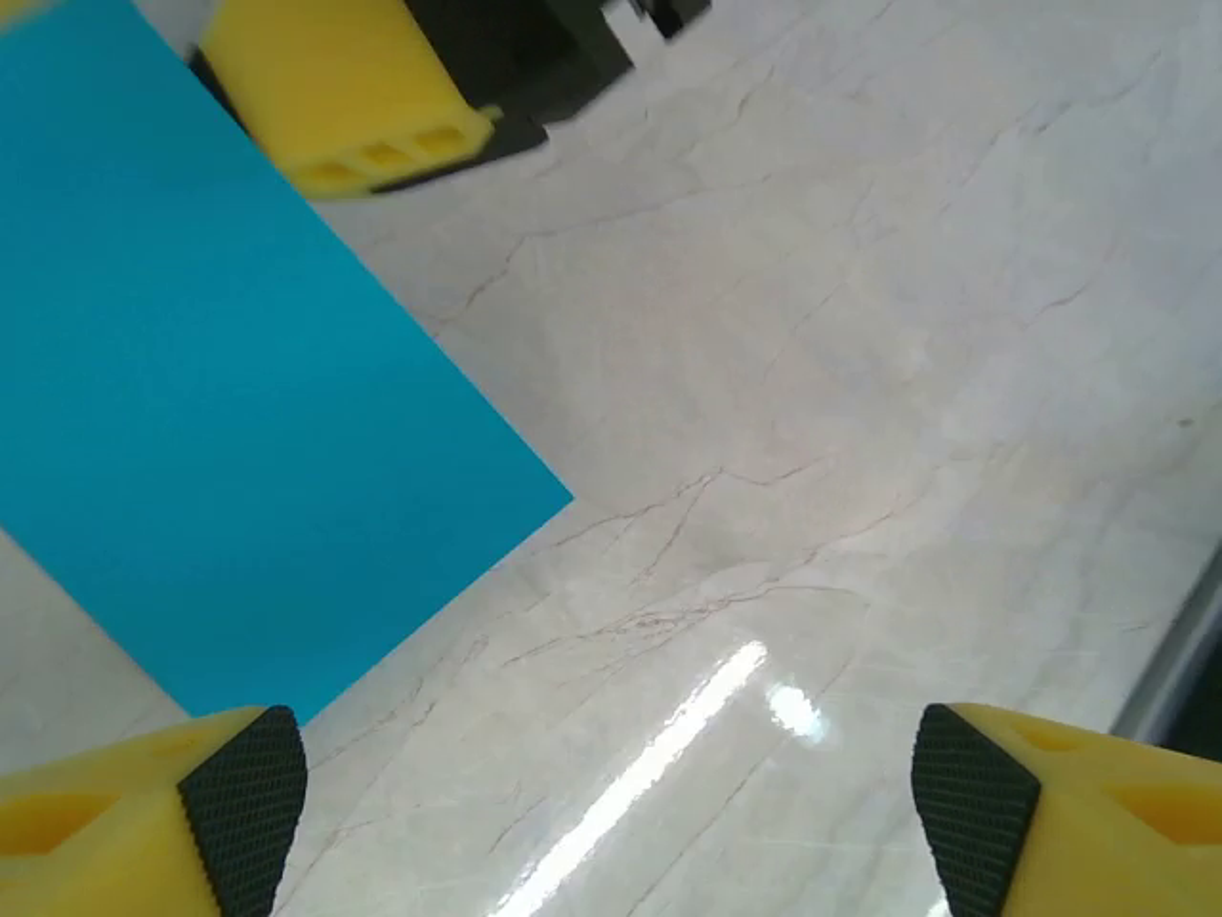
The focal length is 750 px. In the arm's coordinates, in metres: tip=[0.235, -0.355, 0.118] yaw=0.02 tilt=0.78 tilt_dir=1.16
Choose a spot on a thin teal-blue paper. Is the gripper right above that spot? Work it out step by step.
Thin teal-blue paper: at (249, 530)
Spot straight below the gripper: (448, 698)
Gap right in the picture ≈ -0.047 m
Gap up in the picture ≈ 0.037 m
Picture right, in the arm's axes = (cos(yaw), sin(yaw)) = (cos(0.02), sin(0.02)) = (1.000, 0.020)
Picture up, in the arm's axes = (-sin(yaw), cos(yaw)) = (-0.020, 1.000)
Move = gap right × picture right + gap up × picture up = -0.047 × (1.000, 0.020) + 0.037 × (-0.020, 1.000) = (-0.048, 0.036) m
Goal = tip + move = (0.235, -0.355) + (-0.048, 0.036) = (0.187, -0.319) m
Length of the move = √((-0.048)² + 0.036²) = 0.060 m
Lined up (within 0.02 m)? 0.060 ≥ 0.02, so no
